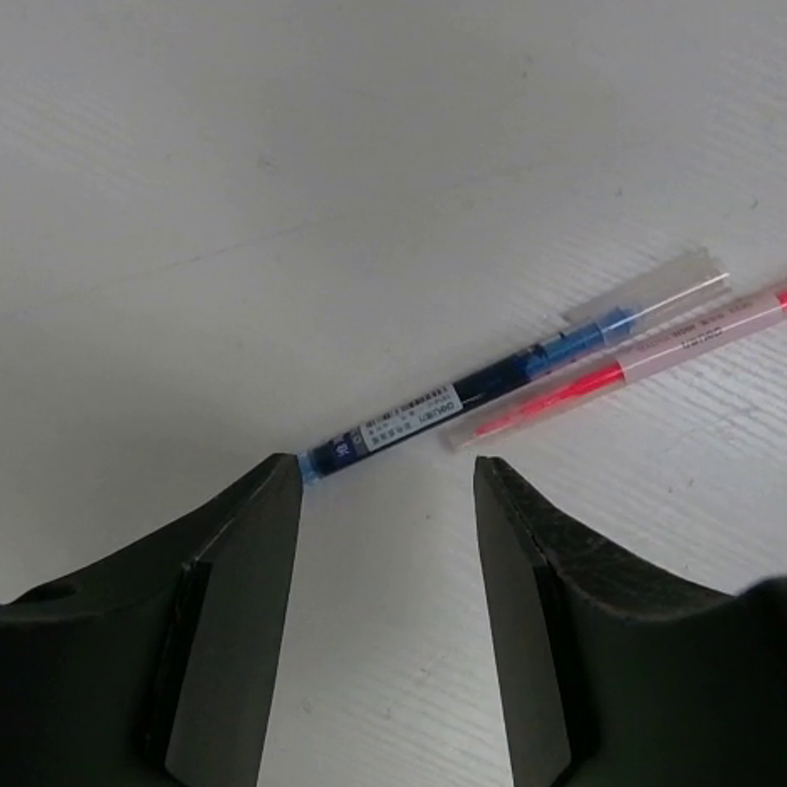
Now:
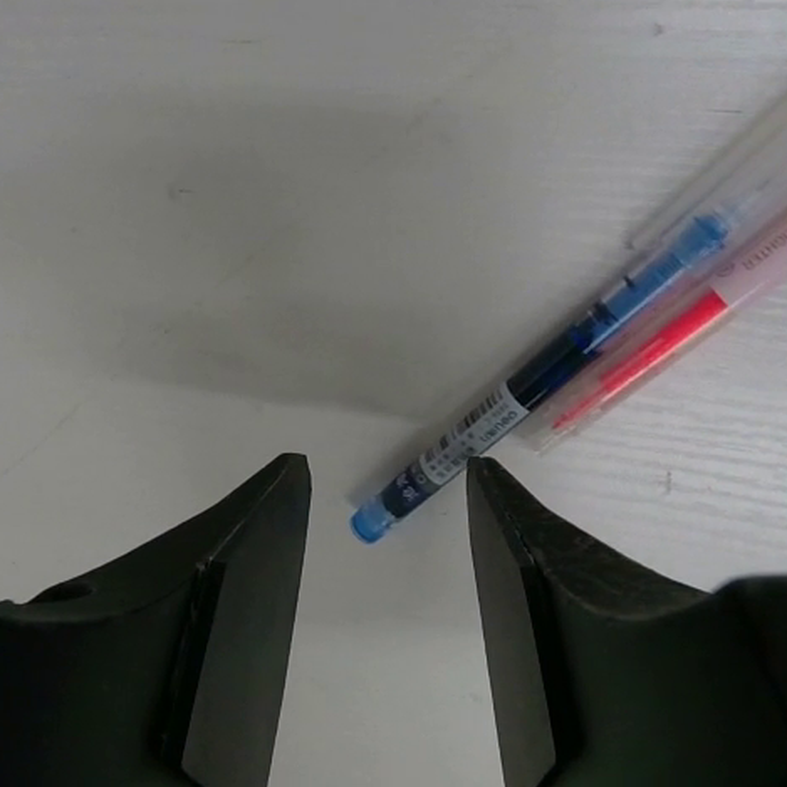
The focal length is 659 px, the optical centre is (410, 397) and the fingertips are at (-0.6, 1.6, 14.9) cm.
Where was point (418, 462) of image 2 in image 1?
[359, 426]
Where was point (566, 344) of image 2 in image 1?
[512, 366]
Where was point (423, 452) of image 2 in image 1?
[366, 419]
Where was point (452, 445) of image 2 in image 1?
[393, 418]
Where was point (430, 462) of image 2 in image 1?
[369, 427]
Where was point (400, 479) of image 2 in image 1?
[337, 438]
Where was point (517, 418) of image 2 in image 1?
[453, 410]
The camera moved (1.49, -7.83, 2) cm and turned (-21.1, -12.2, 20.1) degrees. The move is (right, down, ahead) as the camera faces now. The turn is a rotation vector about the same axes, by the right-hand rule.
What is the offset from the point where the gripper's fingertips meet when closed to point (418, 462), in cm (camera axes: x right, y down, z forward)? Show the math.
In image 1: (359, 426)
Lens distortion: small
Without the rotation = (359, 426) rotated by (21.1, 12.2, -20.1) degrees = (469, 171)
Disparity in y = 171 - 462 = -291 px
Pixels from centre = 171 - 397 = -226 px
Depth = (focal length * move down - pixels from centre * move ahead) / disparity = (659 * (-7.83) - (-226) * 2) / (-291) = (-5159.97 - (-452)) / (-291) = -4707.97 / (-291) = 16.2 cm
Right of the camera = (x - centre x) * depth / focal length = (418 - 410) * 16.2 / 659 = 0.2 cm
Down from the camera = (y - centre y) * depth / focal length = (462 - 397) * 16.2 / 659 = 1.6 cm
Offset = (right, down, depth) - fingertips = (0.2, 1.6, 16.2) - (-0.6, 1.6, 14.9) = (0.8, 0.0, 1.3) cm
Between the fingers? maybe
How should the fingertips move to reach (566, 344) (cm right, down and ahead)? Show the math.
In image 1: (512, 366)
Lens distortion: small
Without the rotation = (512, 366) rotated by (21.1, 12.2, -20.1) degrees = (613, 33)
Disparity in y = 33 - 344 = -311 px
Pixels from centre = 33 - 397 = -364 px
Depth = (focal length * move down - pixels from centre * move ahead) / disparity = (659 * (-7.83) - (-364) * 2) / (-311) = (-5159.97 - (-728)) / (-311) = -4431.97 / (-311) = 14.3 cm
Right of the camera = (x - centre x) * depth / focal length = (566 - 410) * 14.3 / 659 = 3.4 cm
Down from the camera = (y - centre y) * depth / focal length = (344 - 397) * 14.3 / 659 = -1.2 cm
Offset = (right, down, depth) - fingertips = (3.4, -1.2, 14.3) - (-0.6, 1.6, 14.9) = (4.0, -2.8, -0.6) cm
Between the fingers? no
